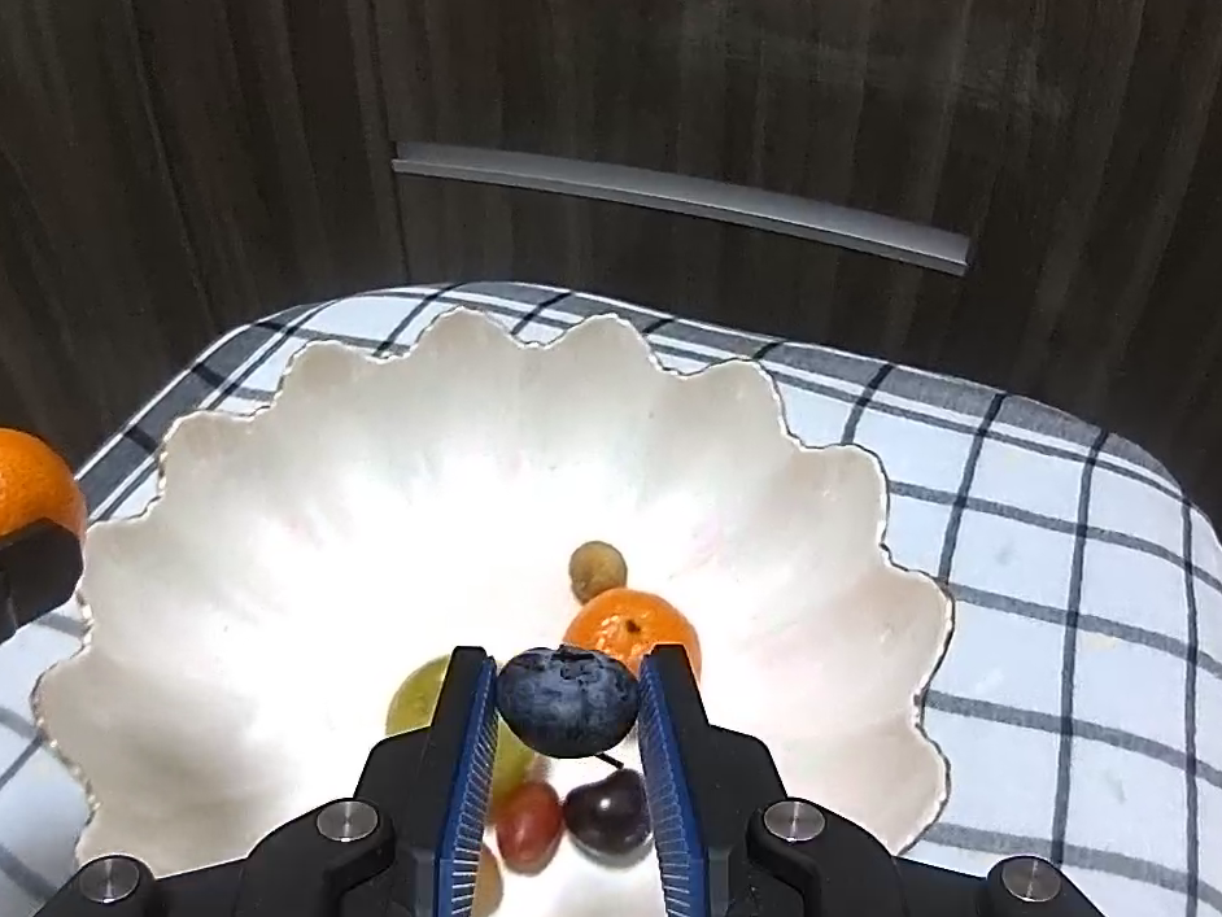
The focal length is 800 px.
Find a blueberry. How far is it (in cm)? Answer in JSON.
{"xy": [566, 704], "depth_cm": 10.9}
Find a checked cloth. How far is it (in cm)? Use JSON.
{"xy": [1113, 723], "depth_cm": 24.3}
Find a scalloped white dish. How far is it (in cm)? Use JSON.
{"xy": [400, 511], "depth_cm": 32.3}
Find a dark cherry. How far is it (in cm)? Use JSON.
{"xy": [609, 816], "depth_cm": 21.6}
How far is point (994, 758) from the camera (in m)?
0.242
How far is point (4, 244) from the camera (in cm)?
72.1
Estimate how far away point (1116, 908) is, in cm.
18.9
